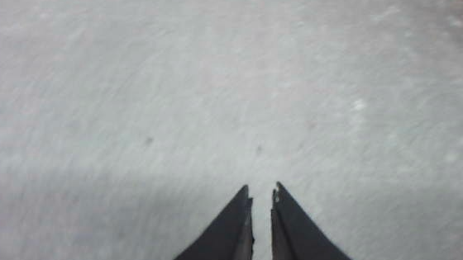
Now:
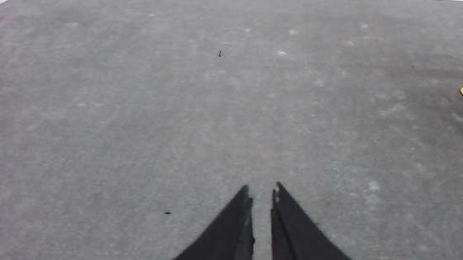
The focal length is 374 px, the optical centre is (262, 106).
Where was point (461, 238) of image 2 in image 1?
[442, 158]
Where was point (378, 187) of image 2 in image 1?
[364, 106]
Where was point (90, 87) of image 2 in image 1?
out of view
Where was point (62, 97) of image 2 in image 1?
[20, 6]
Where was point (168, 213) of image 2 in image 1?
[150, 139]
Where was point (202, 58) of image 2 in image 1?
out of view
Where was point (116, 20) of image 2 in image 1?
out of view
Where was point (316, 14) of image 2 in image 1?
out of view
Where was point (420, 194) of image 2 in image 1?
[405, 111]
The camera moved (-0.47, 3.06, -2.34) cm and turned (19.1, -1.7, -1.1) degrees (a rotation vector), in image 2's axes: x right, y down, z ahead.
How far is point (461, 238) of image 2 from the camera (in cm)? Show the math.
Same point in image 1: (442, 158)
Lens distortion: small
With the camera's turn undone = (442, 158) rotated by (-19.1, 1.7, 1.1) degrees = (475, 303)
Disparity in y = 303 - 238 = 65 px
Pixels from centre = 303 - 106 = 197 px
Depth = (focal length × move down - pixels from centre × move ahead) / disparity = (374 × 3.06 - 197 × (-2.34)) / 65 = (1144.44 - (-460.98)) / 65 = 1605.42 / 65 = 24.7 cm
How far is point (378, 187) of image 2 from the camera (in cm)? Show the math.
Same point in image 1: (364, 106)
Lens distortion: small
With the camera's turn undone = (364, 106) rotated by (-19.1, 1.7, 1.1) degrees = (381, 238)
Disparity in y = 238 - 187 = 51 px
Pixels from centre = 238 - 106 = 132 px
Depth = (focal length × move down - pixels from centre × move ahead) / disparity = (374 × 3.06 - 132 × (-2.34)) / 51 = (1144.44 - (-308.88)) / 51 = 1453.32 / 51 = 28.5 cm
